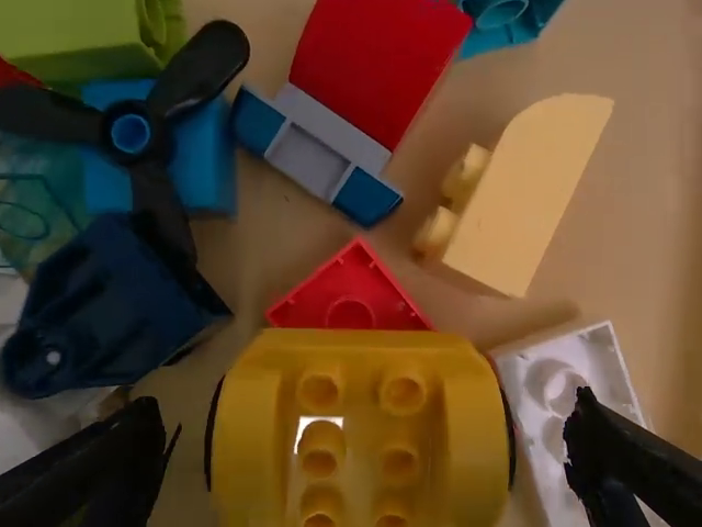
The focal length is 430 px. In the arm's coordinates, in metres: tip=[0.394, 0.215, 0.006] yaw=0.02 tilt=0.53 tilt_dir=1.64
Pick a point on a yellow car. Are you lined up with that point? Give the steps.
Yellow car: at (357, 368)
Where the gripper would land: (362, 423)
Error right in the picture ≈ -0.001 m
Error up in the picture ≈ 0.014 m
Picture right, in the arm's axes = (cos(yaw), sin(yaw)) = (cos(0.02), sin(0.02)) = (1.000, 0.020)
Picture up, in the arm's axes = (-sin(yaw), cos(yaw)) = (-0.020, 1.000)
Move = error right · picture right + error up · picture up = -0.001 · (1.000, 0.020) + 0.014 · (-0.020, 1.000) = (-0.001, 0.014) m
New position = tip + move = (0.394, 0.215) + (-0.001, 0.014) = (0.393, 0.229) m
Distance to move = √((-0.001)² + 0.014²) = 0.014 m
Lined up (within 0.02 m)? 0.014 < 0.02, so yes
